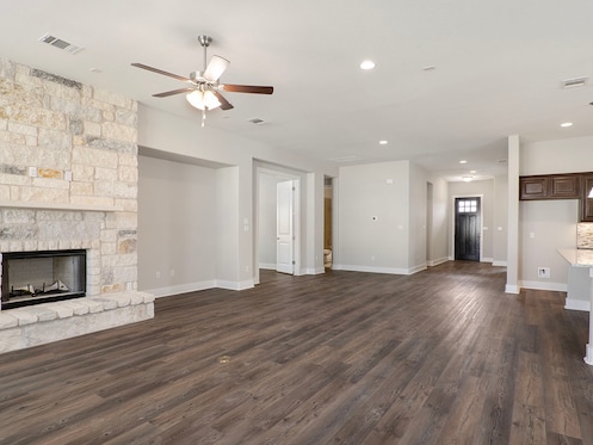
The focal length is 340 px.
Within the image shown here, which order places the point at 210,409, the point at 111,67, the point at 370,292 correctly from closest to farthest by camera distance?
1. the point at 210,409
2. the point at 111,67
3. the point at 370,292

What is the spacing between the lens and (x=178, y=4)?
2.85m

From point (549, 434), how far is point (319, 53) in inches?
143

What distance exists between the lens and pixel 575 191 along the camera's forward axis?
20.6 ft

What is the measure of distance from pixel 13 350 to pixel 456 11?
203 inches

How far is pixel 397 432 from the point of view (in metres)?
2.06

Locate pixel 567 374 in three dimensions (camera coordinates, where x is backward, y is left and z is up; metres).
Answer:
(-2.88, -2.36, -1.32)

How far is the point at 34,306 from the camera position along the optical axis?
3.98m

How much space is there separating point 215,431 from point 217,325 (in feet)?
7.56

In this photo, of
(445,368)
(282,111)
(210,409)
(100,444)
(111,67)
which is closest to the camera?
(100,444)

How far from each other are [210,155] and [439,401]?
17.3 ft

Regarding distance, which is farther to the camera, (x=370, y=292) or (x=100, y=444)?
(x=370, y=292)

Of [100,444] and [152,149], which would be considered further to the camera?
[152,149]

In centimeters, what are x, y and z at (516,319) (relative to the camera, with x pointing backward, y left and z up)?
(-462, -304, -134)

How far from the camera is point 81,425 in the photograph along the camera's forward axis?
2185 millimetres

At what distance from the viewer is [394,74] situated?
3978 millimetres

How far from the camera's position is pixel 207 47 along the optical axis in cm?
347

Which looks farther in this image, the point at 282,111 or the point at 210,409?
the point at 282,111

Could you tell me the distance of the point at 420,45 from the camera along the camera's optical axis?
3359 mm

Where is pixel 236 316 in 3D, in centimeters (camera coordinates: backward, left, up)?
(-476, 82, -131)

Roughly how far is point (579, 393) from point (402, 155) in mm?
6566

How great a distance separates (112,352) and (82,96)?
10.4 feet

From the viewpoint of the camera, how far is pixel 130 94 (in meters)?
4.81
